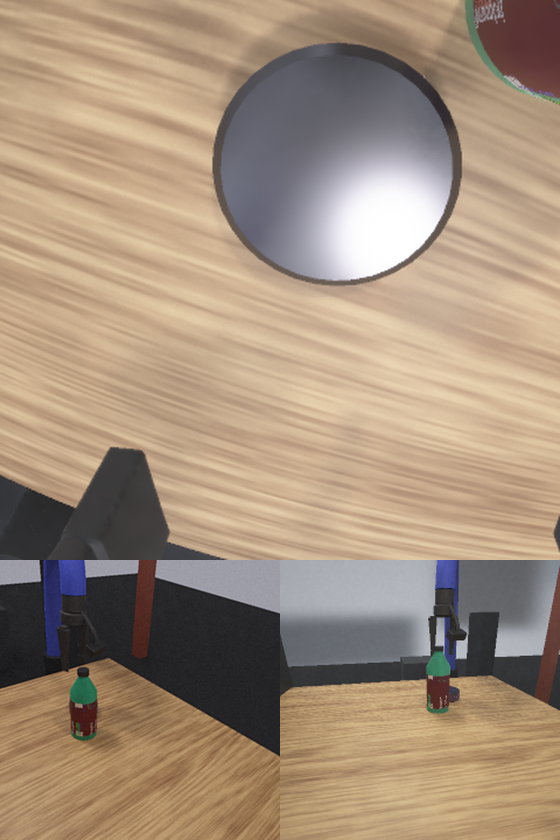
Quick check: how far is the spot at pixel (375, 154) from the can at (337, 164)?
1.2 cm
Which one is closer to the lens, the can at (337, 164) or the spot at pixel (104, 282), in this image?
The can at (337, 164)
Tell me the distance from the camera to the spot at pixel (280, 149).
17.0 cm
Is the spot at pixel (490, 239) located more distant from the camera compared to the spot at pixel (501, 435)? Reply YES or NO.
NO
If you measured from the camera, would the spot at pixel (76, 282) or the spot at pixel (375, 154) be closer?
The spot at pixel (375, 154)
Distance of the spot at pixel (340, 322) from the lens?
23.2 cm
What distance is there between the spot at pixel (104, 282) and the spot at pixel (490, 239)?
17.3 cm
